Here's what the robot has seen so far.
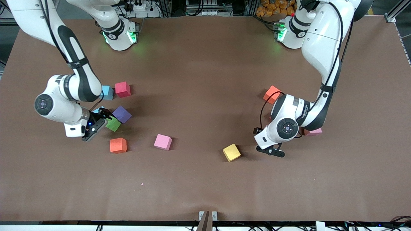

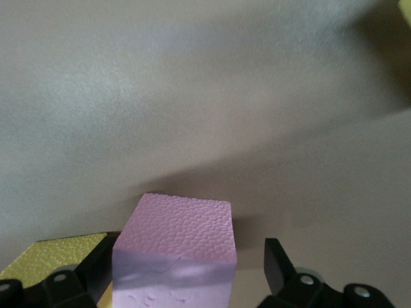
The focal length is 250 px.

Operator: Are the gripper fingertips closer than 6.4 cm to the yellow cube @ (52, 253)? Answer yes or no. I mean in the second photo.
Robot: no
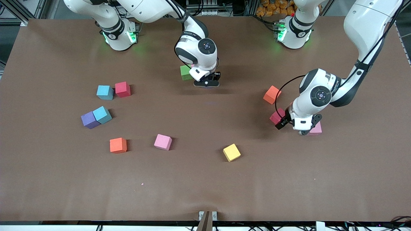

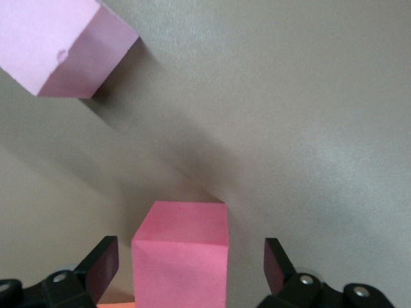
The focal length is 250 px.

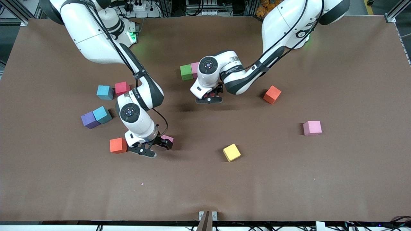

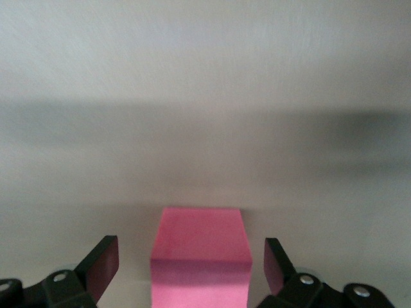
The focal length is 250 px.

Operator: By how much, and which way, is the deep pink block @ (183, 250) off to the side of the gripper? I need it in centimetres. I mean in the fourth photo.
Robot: 0.4 cm to the left
